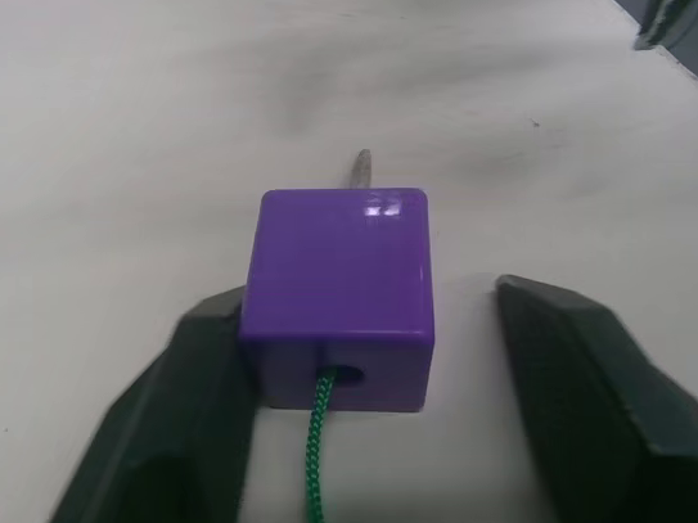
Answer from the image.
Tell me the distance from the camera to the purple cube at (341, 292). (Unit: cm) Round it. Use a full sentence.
The purple cube at (341, 292) has a depth from the camera of 8 cm.
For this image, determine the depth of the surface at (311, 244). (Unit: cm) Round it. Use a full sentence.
From where the picture was taken, the surface at (311, 244) is about 8 cm away.
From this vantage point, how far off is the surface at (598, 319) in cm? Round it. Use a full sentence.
The range from the camera to the surface at (598, 319) is 7 cm.
